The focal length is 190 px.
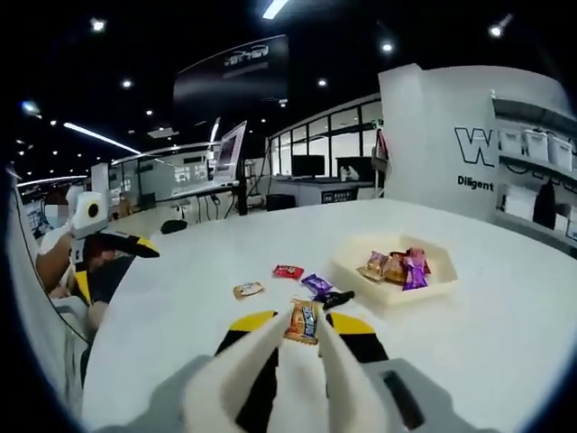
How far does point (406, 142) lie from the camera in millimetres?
1991

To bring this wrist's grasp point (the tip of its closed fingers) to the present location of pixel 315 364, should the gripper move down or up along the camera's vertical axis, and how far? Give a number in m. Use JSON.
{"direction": "down", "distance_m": 0.070}

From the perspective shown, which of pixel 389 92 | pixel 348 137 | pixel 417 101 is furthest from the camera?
pixel 348 137

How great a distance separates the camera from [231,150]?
69.8cm

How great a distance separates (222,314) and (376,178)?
8.563 feet

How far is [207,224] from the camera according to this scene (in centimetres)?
59.3

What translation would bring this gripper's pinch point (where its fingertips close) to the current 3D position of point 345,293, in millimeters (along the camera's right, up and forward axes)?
(48, -31, 102)

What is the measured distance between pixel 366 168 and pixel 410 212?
6.508ft

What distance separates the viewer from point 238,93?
584mm

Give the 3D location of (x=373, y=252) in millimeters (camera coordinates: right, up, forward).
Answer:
(123, -42, 298)

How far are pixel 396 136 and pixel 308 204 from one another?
1511mm

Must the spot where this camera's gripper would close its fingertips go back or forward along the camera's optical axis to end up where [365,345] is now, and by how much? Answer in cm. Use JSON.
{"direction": "back", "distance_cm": 5.9}

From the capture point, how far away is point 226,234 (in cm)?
48.5

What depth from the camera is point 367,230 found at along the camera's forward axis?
0.495m

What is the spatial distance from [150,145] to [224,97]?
5.957 m

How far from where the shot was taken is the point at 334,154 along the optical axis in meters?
3.974

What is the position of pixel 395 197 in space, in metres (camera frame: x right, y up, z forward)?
(1.298, 0.407, 2.333)

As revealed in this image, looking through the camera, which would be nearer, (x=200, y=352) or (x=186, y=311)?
(x=200, y=352)

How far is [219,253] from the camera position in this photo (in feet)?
1.208

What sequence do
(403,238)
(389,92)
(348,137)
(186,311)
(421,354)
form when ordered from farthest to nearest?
1. (348,137)
2. (389,92)
3. (403,238)
4. (186,311)
5. (421,354)

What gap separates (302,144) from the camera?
4.868 m

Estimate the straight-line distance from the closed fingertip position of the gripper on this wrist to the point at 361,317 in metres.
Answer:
0.104

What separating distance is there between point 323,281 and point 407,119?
255.9 cm

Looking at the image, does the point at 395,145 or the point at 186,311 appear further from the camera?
the point at 395,145

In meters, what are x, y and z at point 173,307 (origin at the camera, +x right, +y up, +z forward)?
(-0.174, -0.110, 0.200)

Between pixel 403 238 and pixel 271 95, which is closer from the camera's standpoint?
pixel 403 238

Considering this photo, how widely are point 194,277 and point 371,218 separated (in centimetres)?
55.1
